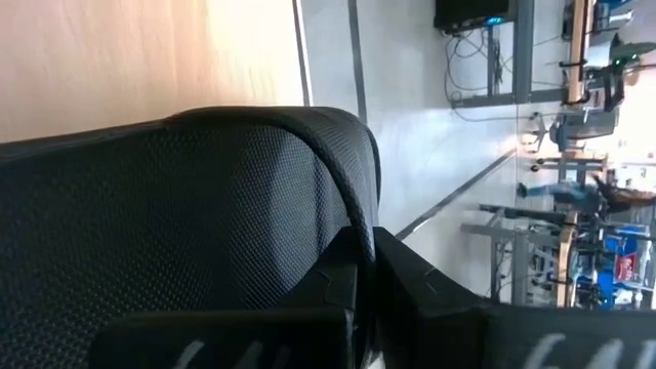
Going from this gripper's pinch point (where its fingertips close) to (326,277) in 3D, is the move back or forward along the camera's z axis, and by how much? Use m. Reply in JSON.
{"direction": "back", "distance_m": 0.038}

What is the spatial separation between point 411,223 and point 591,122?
100.88 inches

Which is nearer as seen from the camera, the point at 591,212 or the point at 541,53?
the point at 541,53

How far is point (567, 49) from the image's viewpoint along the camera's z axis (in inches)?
94.81

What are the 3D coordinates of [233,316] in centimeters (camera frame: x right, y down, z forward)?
(-1.1, 1.4, 3.6)

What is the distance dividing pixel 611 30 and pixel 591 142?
151.7 centimetres

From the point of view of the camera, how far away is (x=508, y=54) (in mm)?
2844

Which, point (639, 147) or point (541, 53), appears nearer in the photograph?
point (541, 53)

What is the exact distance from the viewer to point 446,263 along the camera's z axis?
3053 millimetres

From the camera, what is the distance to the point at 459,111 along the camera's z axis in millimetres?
2971

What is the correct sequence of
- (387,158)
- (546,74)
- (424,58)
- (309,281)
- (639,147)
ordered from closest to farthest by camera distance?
1. (309,281)
2. (387,158)
3. (424,58)
4. (546,74)
5. (639,147)

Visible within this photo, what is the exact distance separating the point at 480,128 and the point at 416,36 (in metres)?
1.548

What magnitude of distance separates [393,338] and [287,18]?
0.172m

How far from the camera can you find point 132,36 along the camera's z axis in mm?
125

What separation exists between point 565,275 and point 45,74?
3.534 m

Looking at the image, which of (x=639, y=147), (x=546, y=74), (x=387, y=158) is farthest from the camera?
(x=639, y=147)

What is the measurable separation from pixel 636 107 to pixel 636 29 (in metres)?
0.914

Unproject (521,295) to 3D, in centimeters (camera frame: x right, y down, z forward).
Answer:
(167.9, 98.9, 297.9)

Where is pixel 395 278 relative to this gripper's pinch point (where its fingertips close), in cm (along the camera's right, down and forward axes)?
(0.3, 0.2, -3.7)

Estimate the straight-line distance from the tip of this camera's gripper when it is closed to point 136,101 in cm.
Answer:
10.3

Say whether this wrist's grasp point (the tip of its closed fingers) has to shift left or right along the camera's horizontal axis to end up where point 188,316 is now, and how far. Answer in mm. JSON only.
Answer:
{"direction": "left", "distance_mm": 26}

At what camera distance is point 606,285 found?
3055 mm

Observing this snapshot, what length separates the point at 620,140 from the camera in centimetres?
337.4

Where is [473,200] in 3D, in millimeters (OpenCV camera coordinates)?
(1409, 145, 3393)

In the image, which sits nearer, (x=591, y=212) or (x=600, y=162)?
(x=591, y=212)

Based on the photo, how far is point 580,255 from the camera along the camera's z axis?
10.244ft

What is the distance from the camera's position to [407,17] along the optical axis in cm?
216.7
